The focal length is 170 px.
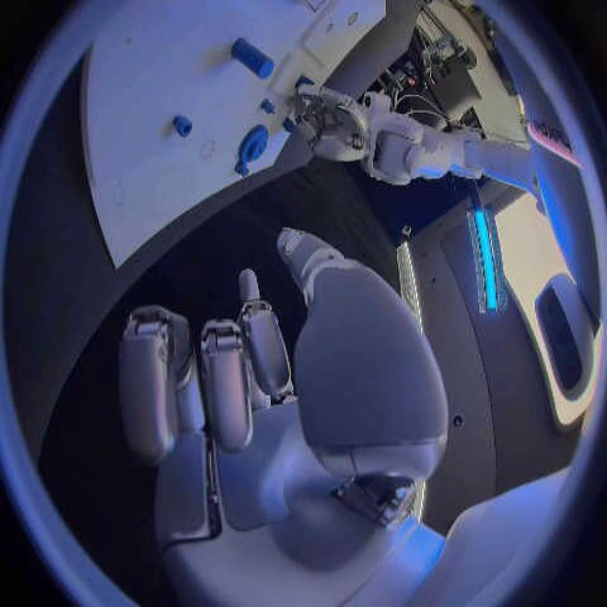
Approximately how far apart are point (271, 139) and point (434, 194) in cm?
278.7

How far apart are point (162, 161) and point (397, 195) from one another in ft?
9.339

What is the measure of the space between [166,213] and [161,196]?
0.105 feet

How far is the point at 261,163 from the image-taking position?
1.110 ft

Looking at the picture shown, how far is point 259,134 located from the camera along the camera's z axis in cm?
22.3

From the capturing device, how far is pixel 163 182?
14.1 cm

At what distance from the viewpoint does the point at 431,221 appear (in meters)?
2.068

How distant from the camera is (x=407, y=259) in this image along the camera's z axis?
218.7 centimetres

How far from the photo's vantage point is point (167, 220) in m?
0.192

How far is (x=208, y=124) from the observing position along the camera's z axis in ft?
0.448

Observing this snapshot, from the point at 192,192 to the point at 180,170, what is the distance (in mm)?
58

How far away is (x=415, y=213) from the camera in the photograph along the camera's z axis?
83.75 inches

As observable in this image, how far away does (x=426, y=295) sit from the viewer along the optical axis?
1.627 meters

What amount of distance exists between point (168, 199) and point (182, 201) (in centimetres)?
3.4

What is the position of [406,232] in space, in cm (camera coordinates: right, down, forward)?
(171.5, -90.2, 231.0)

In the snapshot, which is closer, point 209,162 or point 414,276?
point 209,162

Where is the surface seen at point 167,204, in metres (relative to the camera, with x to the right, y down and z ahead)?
(-0.171, -0.104, 0.171)

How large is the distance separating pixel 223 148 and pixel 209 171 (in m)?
0.034

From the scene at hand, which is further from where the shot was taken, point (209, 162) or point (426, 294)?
point (426, 294)

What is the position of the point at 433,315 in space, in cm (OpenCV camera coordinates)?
(139.0, 10.3, 144.3)
